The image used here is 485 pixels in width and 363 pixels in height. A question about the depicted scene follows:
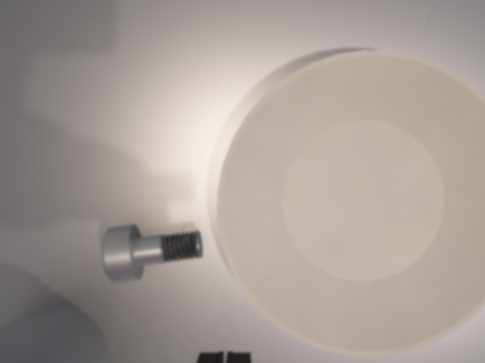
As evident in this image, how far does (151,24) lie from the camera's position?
0.920ft

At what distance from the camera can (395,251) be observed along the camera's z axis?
287 mm

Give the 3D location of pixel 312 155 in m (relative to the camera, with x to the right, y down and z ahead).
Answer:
(0.039, -0.014, 0.282)

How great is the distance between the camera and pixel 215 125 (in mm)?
285

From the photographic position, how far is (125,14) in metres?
0.28

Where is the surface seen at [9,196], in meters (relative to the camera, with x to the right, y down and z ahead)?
(-0.133, 0.008, 0.292)

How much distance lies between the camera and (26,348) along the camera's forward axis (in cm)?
22.5

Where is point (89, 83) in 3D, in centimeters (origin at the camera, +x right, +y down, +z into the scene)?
(-8.5, -5.5, 28.5)

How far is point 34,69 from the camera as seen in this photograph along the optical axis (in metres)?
0.28

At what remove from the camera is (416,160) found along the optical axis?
0.921 feet

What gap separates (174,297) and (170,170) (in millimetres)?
75

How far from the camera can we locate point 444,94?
0.860 feet

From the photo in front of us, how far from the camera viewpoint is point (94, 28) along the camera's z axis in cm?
28.1
